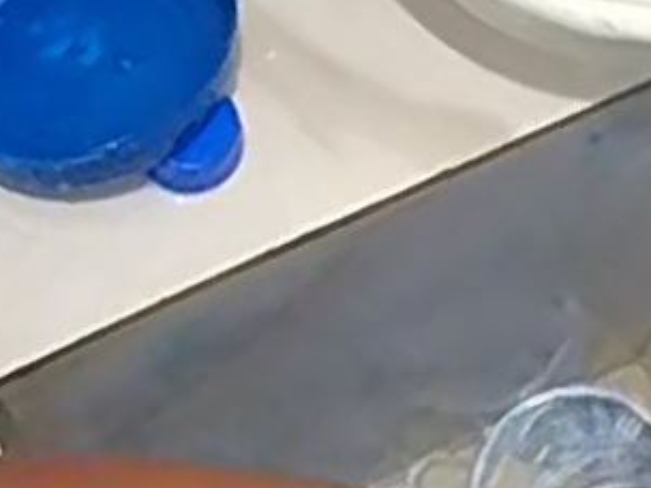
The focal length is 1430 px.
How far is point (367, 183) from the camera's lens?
1.809 feet

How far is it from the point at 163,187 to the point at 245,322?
76mm

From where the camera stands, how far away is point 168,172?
20.46 inches

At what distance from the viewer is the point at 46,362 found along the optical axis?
0.514 meters

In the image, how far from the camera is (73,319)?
514mm

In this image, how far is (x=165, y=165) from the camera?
1.700ft

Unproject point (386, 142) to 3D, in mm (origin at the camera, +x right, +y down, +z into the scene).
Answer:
(23, -40, 561)

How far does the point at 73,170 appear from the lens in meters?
0.499

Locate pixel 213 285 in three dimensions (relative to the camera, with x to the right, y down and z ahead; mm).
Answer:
(-42, 15, 534)

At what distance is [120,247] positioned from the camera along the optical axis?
52.9 centimetres

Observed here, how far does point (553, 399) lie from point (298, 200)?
0.432 m

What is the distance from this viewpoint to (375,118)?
562 mm

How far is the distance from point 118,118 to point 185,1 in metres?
0.052

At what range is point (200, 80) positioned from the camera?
52.1cm

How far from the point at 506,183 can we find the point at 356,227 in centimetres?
7.9

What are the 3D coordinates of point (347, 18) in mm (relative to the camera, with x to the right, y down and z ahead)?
(9, -90, 570)
